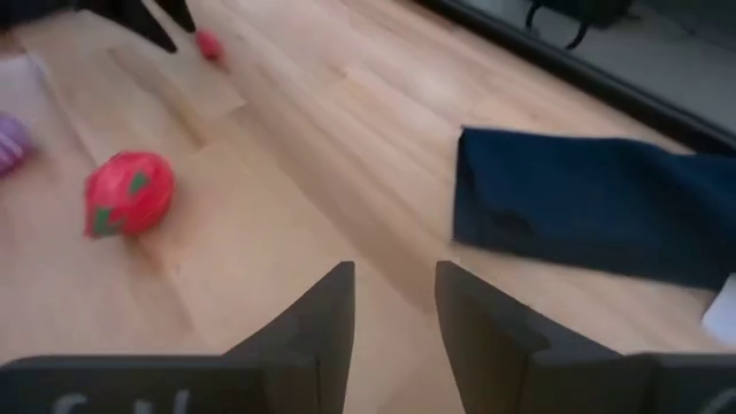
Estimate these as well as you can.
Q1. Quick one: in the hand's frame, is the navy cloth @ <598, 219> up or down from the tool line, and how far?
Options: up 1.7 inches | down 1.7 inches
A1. down 1.7 inches

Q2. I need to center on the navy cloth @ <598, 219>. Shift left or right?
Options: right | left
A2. right

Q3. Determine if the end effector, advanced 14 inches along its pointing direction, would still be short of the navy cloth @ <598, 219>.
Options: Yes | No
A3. No

